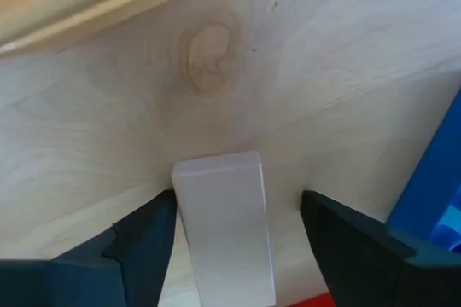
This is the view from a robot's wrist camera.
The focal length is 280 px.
Looking at this frame, how far are the fingertips from the pale block at pixel 222,223, in metres?
Answer: 0.013 m
